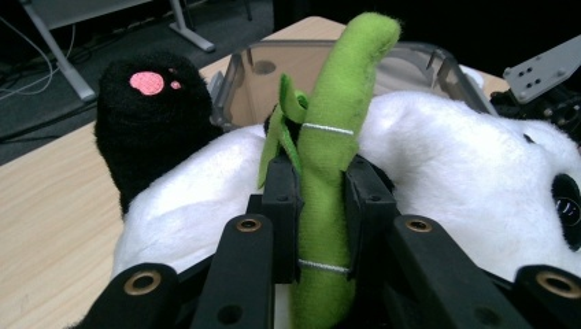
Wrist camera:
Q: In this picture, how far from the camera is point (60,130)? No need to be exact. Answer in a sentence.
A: It's roughly 1415 mm from the lens.
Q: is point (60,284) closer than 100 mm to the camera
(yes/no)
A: No.
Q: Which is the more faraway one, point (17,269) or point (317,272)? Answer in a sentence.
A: Point (17,269) is the farther one.
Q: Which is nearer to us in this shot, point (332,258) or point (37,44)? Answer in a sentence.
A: Point (332,258) is in front.
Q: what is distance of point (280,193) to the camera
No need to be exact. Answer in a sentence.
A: I'd estimate 80 mm.
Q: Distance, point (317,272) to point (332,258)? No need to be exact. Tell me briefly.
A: Approximately 6 mm.
